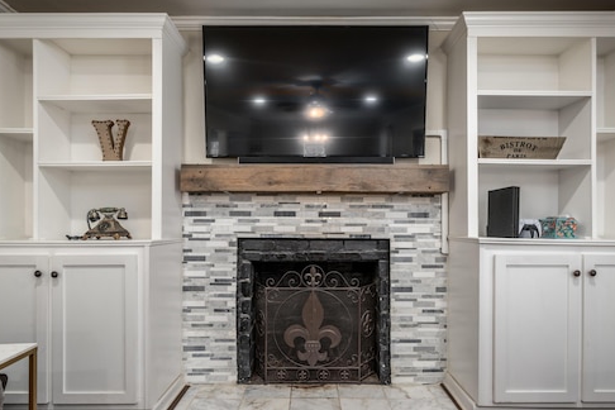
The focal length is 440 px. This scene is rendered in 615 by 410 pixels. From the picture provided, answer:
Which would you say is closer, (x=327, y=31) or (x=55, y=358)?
(x=55, y=358)

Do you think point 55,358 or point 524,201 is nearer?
point 55,358

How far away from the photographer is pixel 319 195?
2.83 meters

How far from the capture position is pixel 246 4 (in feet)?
8.70

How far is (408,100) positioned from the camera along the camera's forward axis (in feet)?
8.83

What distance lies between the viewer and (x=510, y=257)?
226cm

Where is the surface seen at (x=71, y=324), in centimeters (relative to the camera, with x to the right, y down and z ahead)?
(-122, 62, 223)

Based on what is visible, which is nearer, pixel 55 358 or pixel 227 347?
pixel 55 358

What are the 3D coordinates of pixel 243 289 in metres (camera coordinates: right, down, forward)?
(-0.41, 0.55, 2.81)

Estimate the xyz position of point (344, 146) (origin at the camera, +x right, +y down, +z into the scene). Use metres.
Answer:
(0.23, -0.36, 2.69)

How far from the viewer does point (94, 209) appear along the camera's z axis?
268 centimetres

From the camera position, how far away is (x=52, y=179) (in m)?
2.58

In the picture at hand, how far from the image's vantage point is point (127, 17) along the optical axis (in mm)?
2430

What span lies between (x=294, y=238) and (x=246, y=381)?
3.21 ft

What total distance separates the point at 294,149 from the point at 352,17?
901 mm

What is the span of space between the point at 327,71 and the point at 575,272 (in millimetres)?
1773

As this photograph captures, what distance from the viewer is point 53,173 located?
2.59 meters

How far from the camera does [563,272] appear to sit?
7.39ft

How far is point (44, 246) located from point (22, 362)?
0.61 m

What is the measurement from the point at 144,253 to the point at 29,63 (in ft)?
5.10

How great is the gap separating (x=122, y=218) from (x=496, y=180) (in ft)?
7.59
